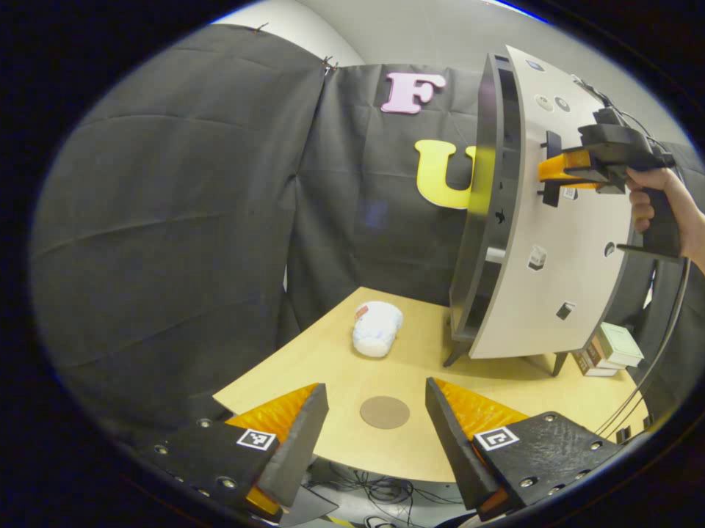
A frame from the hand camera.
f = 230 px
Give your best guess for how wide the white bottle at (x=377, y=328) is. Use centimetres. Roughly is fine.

Approximately 12 centimetres.

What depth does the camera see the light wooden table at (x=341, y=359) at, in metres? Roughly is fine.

Looks like 0.56 metres.

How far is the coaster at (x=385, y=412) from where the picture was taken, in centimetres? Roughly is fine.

Its depth is about 39 centimetres.

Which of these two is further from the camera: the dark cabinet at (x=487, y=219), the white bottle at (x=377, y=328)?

It would be the white bottle.

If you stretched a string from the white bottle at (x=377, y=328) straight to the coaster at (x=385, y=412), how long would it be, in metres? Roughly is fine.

That's roughly 0.25 metres.

